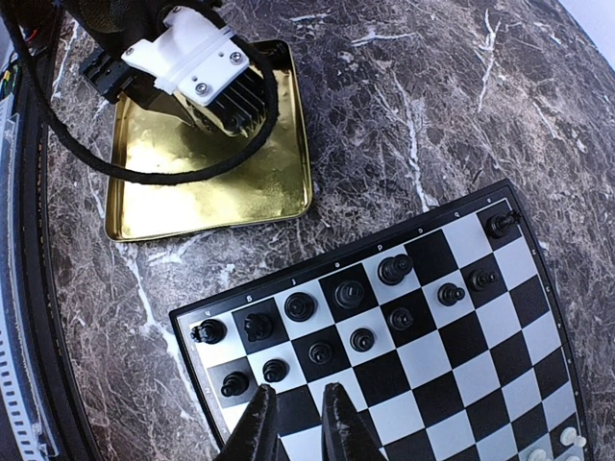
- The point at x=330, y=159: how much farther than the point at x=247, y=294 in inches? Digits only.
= 1.4
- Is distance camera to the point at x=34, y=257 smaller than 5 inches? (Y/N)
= N
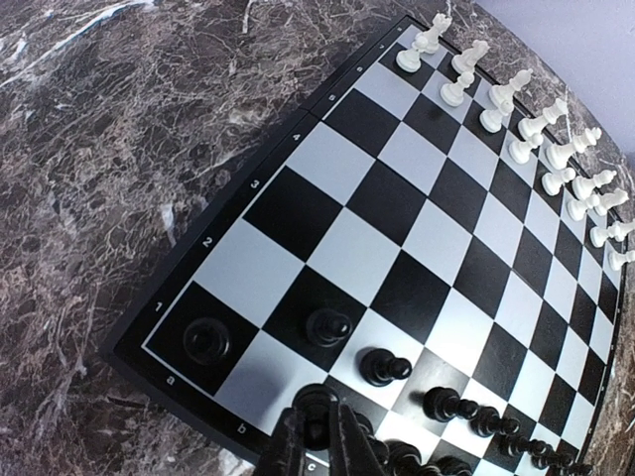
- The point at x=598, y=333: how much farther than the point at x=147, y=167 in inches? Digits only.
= 0.9
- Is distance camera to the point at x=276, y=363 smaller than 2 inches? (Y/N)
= N
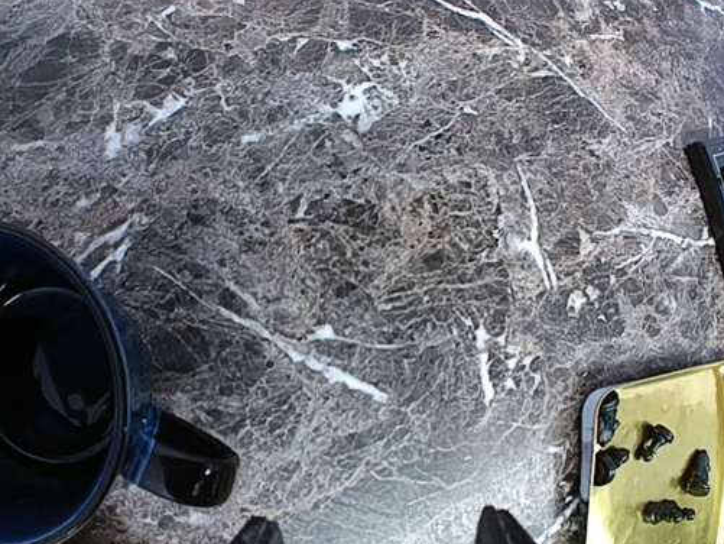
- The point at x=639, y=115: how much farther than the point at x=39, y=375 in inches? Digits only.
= 5.3
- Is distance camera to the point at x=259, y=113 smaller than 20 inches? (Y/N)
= Y
